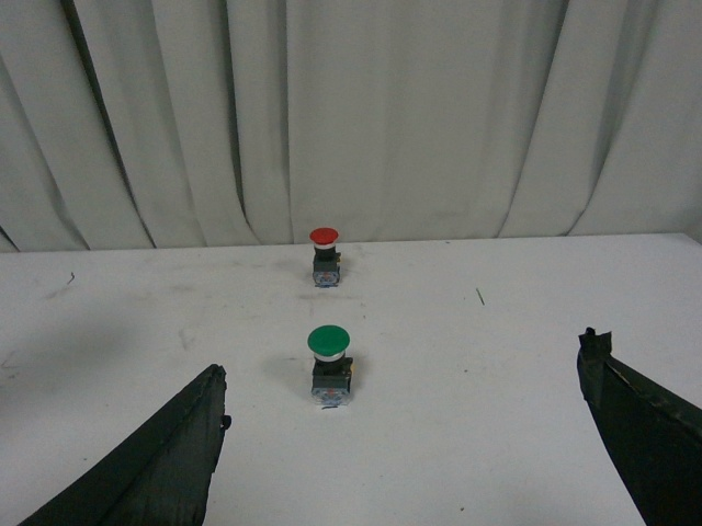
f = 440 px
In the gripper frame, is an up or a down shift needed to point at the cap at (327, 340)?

down

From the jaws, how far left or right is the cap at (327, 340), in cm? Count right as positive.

-3.1

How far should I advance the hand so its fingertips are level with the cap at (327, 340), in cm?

23.5

